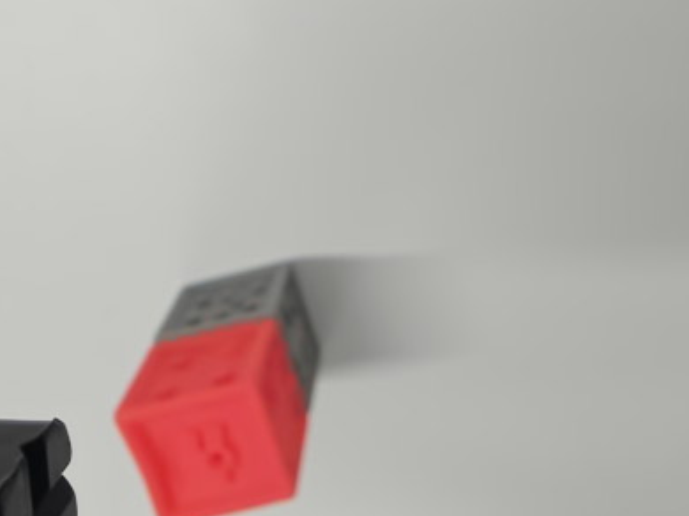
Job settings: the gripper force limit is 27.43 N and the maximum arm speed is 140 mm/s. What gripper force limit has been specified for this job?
The specified gripper force limit is 27.43 N.
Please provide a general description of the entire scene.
The photograph shows a plain, light grey surface with two small blocks, one red and one grey, placed against each other. A soft shadow extends to the right of the blocks. Part of a black object, likely the gripper, is visible at the lower left edge.
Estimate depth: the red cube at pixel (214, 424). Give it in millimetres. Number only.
346
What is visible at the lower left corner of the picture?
It is a black object that appears to be part of the gripper.
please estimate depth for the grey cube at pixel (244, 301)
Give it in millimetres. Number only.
411
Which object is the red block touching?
The red block is touching the grey block.
